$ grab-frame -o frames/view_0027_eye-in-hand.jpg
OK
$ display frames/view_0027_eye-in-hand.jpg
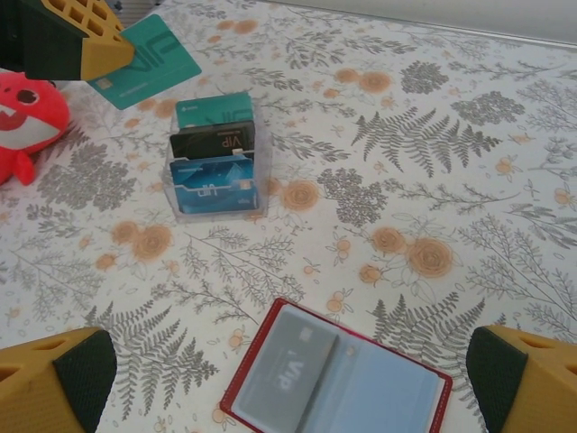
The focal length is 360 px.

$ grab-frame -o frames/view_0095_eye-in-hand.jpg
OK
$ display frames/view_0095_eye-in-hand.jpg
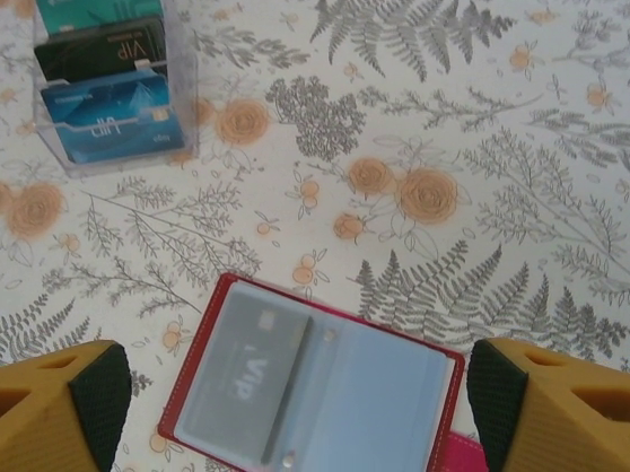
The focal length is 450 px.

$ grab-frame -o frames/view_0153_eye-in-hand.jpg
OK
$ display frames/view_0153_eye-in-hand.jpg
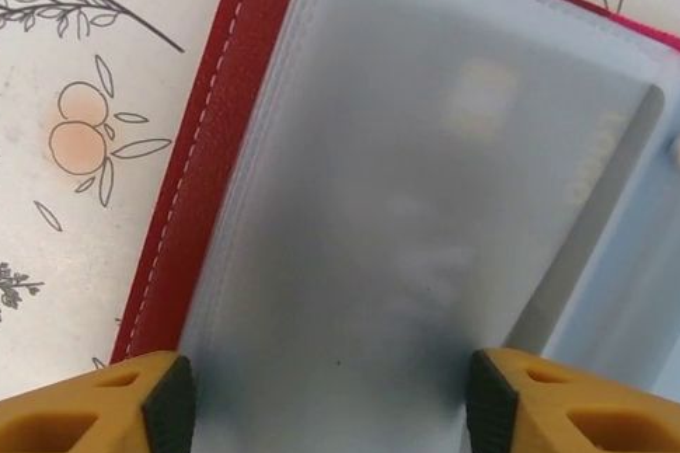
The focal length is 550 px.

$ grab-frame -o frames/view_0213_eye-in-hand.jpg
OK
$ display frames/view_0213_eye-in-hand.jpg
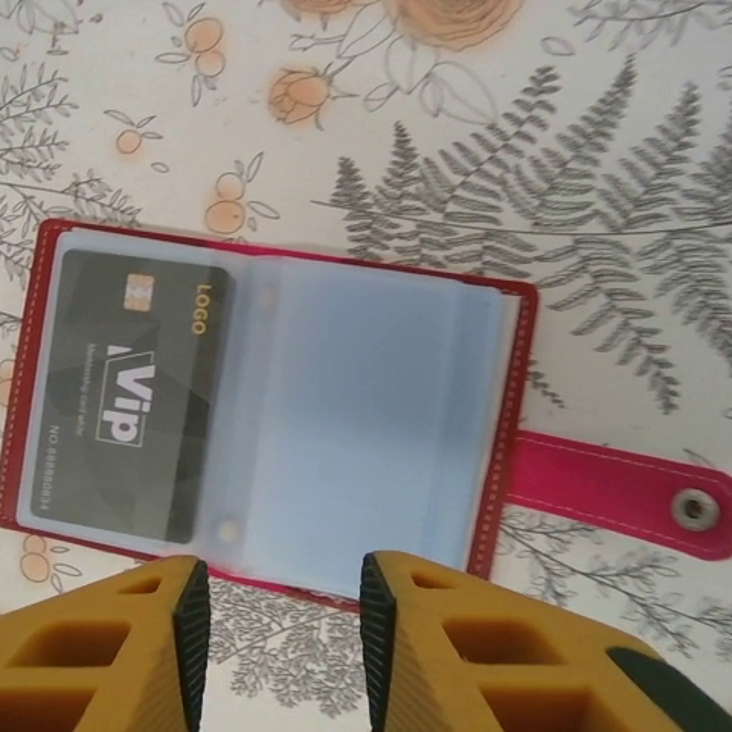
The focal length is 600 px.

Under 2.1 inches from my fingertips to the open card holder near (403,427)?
No
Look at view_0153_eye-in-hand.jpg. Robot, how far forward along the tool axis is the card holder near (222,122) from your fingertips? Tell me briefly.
Around 0.6 inches to go.
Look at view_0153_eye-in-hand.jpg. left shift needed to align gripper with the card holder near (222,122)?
Yes
